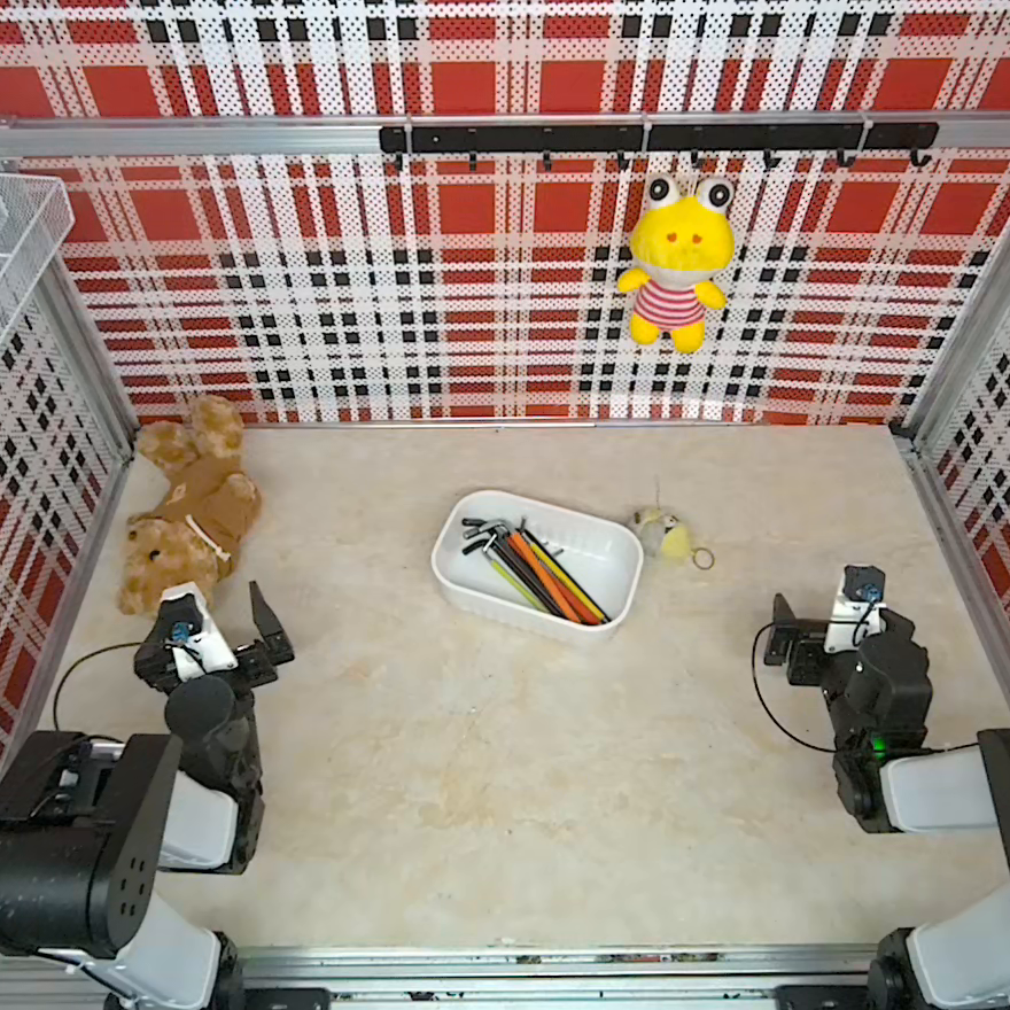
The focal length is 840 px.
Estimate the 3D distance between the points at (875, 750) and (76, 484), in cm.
103.1
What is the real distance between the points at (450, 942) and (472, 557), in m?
0.455
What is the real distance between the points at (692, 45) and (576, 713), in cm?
72.5
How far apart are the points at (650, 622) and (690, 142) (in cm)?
54.8
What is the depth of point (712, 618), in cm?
104.3
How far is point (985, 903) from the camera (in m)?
0.565
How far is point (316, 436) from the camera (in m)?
1.276
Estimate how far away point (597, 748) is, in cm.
92.8
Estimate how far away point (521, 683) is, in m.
0.979
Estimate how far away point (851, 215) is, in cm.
102.8
